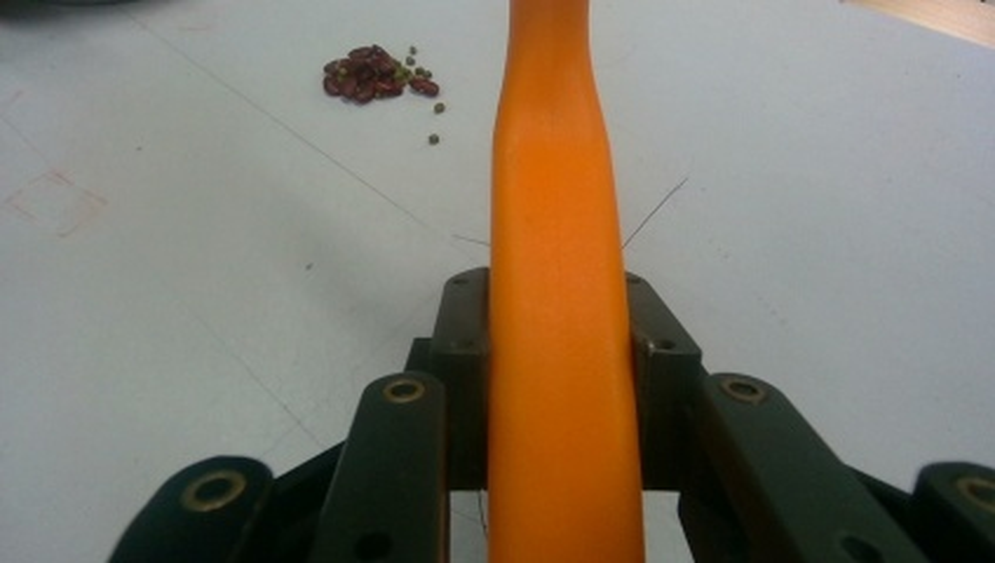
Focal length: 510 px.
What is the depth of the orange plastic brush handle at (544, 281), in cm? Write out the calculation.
Physical span ~ 2.3 cm
Opposite edges: (489, 284), (626, 279)
Apparent span = sqrt((626 - 489)**2 + (284 - 279)**2) = 137 px
Depth = focal length * physical span / apparent span = 510 * 2.3 / 137 = 8.6 cm
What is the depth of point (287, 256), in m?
0.219
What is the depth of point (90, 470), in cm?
17.3
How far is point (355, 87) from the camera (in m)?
0.270
